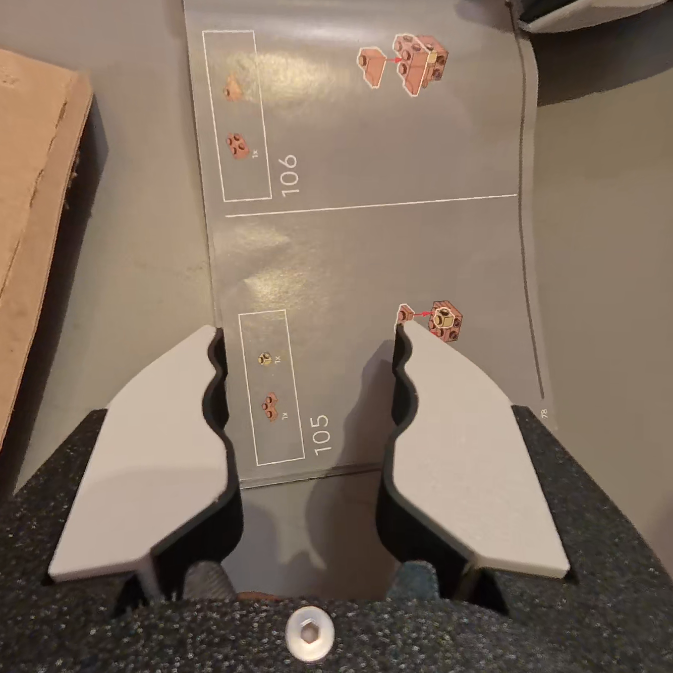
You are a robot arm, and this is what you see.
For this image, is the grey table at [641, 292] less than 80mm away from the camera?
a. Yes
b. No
b.
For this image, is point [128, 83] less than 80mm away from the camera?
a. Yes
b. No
b.
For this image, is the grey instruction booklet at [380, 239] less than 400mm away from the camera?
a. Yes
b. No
a.
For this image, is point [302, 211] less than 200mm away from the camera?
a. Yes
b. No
a.
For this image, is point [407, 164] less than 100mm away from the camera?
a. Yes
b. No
b.
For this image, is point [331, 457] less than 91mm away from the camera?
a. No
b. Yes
a.
